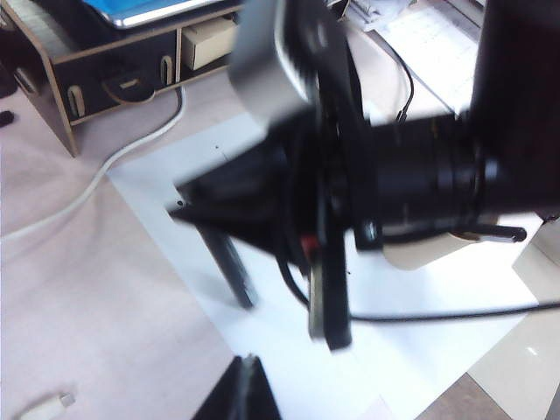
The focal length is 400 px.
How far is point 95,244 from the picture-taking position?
32.8 centimetres

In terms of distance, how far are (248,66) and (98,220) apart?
257 millimetres

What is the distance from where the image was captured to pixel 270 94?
0.138 metres

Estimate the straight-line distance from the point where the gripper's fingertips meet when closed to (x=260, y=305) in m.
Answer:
0.247

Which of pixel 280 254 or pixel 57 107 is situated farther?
pixel 57 107

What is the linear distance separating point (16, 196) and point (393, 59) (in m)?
0.477

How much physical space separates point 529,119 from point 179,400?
0.279 meters

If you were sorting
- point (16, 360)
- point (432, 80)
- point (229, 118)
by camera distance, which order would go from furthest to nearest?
1. point (432, 80)
2. point (229, 118)
3. point (16, 360)

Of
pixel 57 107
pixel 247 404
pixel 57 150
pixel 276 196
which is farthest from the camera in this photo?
pixel 57 150

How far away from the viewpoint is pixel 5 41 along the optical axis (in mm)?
316

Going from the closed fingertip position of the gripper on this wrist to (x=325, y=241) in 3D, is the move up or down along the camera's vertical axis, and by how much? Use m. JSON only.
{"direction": "up", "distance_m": 0.024}

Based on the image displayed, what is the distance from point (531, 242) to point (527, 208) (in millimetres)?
1554

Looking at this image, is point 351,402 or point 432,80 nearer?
point 351,402

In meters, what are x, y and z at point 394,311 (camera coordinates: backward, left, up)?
(-0.367, -0.098, -0.093)

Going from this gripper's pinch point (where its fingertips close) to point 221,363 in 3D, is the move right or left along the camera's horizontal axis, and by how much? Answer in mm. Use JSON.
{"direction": "left", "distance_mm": 42}

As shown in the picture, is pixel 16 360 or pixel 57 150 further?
pixel 57 150

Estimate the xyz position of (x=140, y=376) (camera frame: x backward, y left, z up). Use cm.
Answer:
(-29.1, 10.7, -12.1)

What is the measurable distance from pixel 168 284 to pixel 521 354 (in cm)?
130.5

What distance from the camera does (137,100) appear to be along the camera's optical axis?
0.321 m

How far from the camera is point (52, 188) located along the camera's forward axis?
34.2 centimetres

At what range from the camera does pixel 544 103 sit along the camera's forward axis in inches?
5.47

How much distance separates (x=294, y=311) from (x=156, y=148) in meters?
0.204

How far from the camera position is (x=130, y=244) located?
1.101 feet

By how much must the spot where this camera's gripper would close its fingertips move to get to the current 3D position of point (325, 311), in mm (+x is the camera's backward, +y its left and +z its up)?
(-66, -25, -3)

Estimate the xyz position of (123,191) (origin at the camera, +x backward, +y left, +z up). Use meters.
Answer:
(-0.357, 0.147, 0.018)

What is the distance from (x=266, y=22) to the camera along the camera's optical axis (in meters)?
0.132

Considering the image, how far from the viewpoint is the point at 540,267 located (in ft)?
4.758
